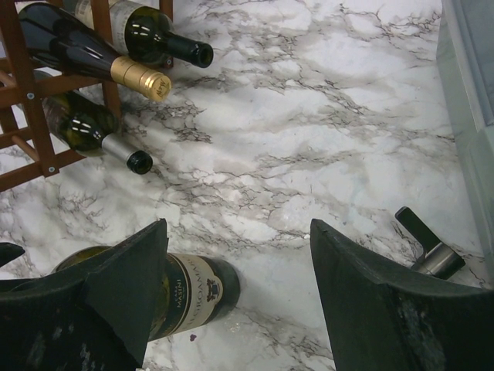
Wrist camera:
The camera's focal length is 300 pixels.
Question: If we moved the black cap at <140, 162> instead of the camera, which way sideways would it need to go to be horizontally centred in the photo? Return JSON.
Answer: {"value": "right"}

Question: Tell me whether the wine rack at <19, 88> needs to go down or up in the image to reach the black cap at <140, 162>. Return JSON.
Answer: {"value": "down"}

Question: State whether the wine bottle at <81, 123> appears to the right or left of the fingertips in the image. Return JSON.
Answer: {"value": "left"}

Question: OK, so which way does the wine rack at <19, 88> need to be slid to line up with the gripper, left or right in this view? Return JSON.
Answer: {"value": "right"}

